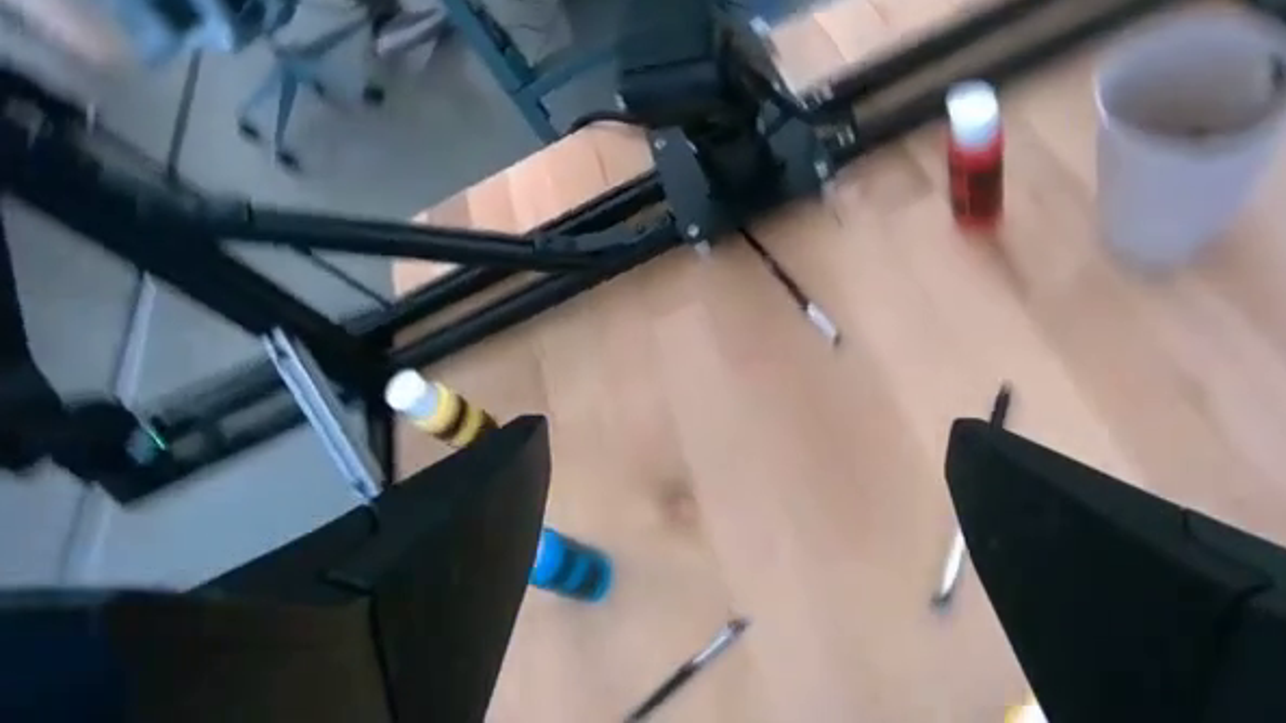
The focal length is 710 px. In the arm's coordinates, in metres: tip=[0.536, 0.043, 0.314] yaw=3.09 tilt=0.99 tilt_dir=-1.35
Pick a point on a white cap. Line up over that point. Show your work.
White cap: pixel (975, 107)
Where the gripper would land: (942, 681)
Gap right in the picture ≈ 0.079 m
Gap up in the picture ≈ 0.286 m
Picture right, in the arm's axes = (cos(yaw), sin(yaw)) = (cos(3.09), sin(3.09)) = (-0.999, 0.052)
Picture up, in the arm's axes = (-sin(yaw), cos(yaw)) = (-0.052, -0.999)
Move = gap right × picture right + gap up × picture up = 0.079 × (-0.999, 0.052) + 0.286 × (-0.052, -0.999) = (-0.094, -0.282) m
Goal = tip + move = (0.536, 0.043) + (-0.094, -0.282) = (0.442, -0.239) m
Length of the move = √((-0.094)² + (-0.282)²) = 0.297 m
Already lined up (within 0.02 m)? 0.297 ≥ 0.02, so no
